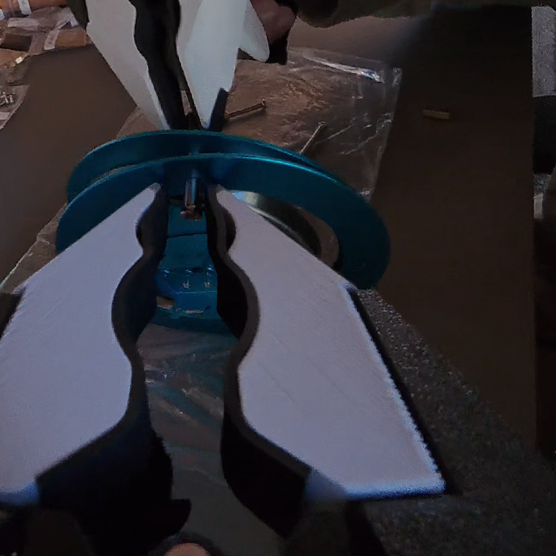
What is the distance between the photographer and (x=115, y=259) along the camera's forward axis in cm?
9.8

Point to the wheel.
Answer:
[300, 209]

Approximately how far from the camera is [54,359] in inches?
3.02

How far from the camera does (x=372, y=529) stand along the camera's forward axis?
0.214ft

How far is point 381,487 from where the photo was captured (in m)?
0.069

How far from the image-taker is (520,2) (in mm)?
364

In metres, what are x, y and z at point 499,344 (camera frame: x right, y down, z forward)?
(0.088, 0.026, 0.240)

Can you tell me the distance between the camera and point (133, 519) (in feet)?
0.648

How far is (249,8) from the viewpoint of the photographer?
7.51 inches

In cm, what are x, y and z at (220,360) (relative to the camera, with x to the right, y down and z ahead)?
(-2.9, 3.6, 23.6)

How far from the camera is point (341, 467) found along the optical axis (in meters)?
0.070
